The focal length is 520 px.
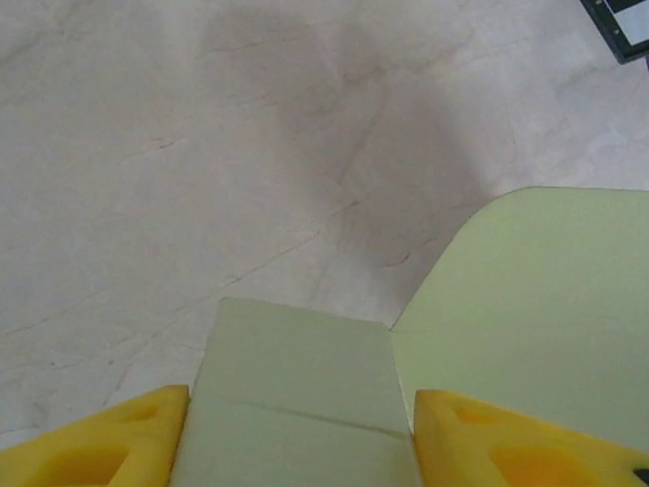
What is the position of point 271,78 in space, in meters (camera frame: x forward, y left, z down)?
(0.306, 0.032, -0.099)

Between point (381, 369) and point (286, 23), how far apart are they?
269 mm

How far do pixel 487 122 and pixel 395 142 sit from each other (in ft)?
0.351

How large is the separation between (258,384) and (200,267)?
18.4 cm

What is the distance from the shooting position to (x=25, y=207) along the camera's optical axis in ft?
0.737

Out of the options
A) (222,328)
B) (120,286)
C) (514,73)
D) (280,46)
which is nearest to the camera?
(222,328)

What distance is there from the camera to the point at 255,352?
0.333ft

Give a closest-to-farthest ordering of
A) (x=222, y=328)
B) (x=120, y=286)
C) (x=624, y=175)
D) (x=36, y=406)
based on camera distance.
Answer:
(x=222, y=328) < (x=36, y=406) < (x=120, y=286) < (x=624, y=175)

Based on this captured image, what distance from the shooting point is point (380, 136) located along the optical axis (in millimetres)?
353

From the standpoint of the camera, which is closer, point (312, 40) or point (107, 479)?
point (107, 479)

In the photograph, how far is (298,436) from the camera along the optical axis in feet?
0.276

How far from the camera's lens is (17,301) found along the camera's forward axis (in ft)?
0.722

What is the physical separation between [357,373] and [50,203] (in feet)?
0.618

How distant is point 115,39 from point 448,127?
24.5 cm

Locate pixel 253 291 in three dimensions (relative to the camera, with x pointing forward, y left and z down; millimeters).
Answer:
(286, 39, 26)

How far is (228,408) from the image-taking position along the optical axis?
0.086 m

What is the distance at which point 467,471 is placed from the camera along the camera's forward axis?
65mm

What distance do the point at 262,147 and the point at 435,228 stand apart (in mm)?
146

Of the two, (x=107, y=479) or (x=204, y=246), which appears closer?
(x=107, y=479)

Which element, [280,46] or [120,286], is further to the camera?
[280,46]

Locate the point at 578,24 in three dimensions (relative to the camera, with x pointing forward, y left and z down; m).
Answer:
(0.528, -0.260, -0.224)

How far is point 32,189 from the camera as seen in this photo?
0.743 ft

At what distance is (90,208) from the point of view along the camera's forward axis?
24.0cm
